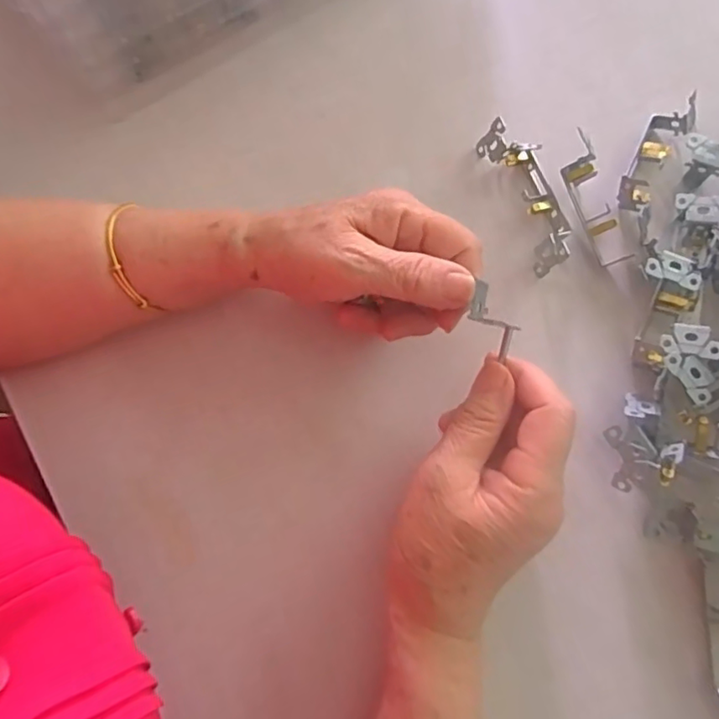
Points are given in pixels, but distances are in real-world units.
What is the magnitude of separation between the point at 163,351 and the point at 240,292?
2.44 inches

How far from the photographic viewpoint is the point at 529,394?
0.935 feet

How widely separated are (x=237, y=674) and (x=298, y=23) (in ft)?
1.434

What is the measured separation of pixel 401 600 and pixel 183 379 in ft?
0.620

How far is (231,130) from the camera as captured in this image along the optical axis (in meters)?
0.414

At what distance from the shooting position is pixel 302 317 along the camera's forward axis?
1.204 ft

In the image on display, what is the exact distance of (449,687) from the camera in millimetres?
275

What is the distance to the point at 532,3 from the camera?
0.419 meters

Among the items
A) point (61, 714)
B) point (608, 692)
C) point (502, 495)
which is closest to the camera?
point (61, 714)

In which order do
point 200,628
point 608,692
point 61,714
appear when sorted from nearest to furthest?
point 61,714
point 608,692
point 200,628

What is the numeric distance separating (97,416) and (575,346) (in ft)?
0.991

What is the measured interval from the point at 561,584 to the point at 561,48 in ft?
1.209

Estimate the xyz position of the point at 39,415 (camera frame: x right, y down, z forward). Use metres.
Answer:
(-0.195, 0.032, 0.380)

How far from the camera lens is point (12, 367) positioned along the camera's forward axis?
0.370m

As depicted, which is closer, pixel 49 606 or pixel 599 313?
pixel 49 606

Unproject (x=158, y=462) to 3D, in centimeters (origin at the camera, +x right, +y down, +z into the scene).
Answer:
(-12.2, 6.0, 37.5)

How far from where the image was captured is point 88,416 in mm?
381

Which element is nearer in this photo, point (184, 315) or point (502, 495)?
point (502, 495)

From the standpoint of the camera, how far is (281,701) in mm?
339

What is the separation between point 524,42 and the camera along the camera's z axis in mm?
411

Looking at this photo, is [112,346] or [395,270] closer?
[395,270]

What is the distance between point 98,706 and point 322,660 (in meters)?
0.133

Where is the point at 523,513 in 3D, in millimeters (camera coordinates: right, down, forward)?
(75, 68, 266)
